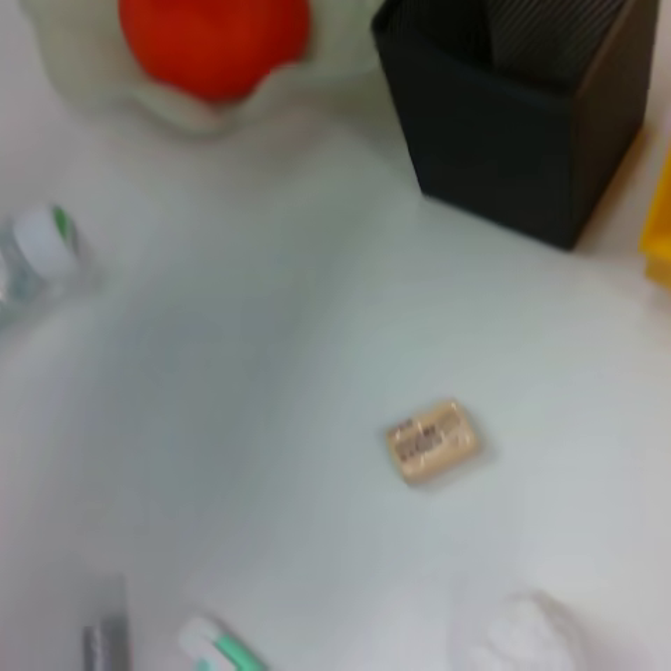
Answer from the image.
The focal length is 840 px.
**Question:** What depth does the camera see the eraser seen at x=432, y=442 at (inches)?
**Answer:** 12.5

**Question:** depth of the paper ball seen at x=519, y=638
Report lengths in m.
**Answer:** 0.289

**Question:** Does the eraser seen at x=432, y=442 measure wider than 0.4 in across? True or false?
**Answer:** true

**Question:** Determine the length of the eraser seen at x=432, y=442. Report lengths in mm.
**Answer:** 34

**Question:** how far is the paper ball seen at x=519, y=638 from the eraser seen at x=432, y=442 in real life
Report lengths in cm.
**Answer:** 7.4

